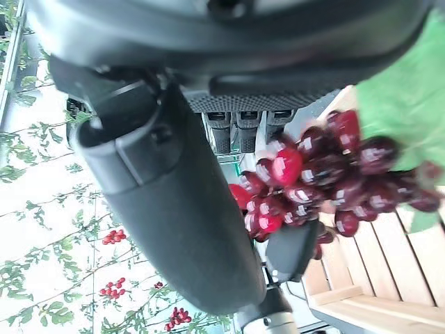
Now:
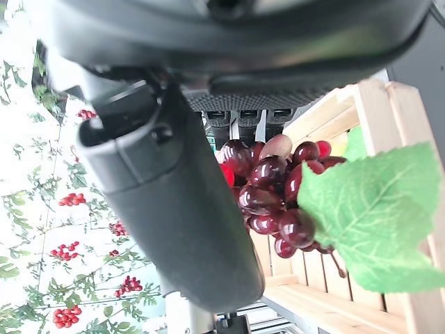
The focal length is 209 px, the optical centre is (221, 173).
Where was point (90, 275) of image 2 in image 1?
[139, 310]
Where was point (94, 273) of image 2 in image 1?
[142, 308]
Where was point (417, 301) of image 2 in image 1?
out of view
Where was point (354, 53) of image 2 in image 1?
on the gripper
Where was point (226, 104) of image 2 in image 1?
on the gripper
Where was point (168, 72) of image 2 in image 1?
on the gripper
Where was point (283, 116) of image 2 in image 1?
on the gripper
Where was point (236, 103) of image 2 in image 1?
on the gripper
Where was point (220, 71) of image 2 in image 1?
on the gripper
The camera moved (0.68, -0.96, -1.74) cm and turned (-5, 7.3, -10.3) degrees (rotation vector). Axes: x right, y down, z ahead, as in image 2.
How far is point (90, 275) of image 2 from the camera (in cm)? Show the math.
Match in image 1: (139, 310)
Lens distortion: small
Without the rotation = (139, 310) rotated by (5, -7.3, 10.3) degrees = (89, 274)
Parallax in x = 89 − 90 = -1 px, too small to triangulate
Depth by eye ≈ 90.7 cm
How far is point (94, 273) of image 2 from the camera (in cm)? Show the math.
Match in image 1: (142, 308)
Lens distortion: small
Without the rotation = (142, 308) rotated by (5, -7.3, 10.3) degrees = (93, 273)
Parallax in x = 93 − 94 = -1 px, too small to triangulate
Depth by eye ≈ 91.2 cm
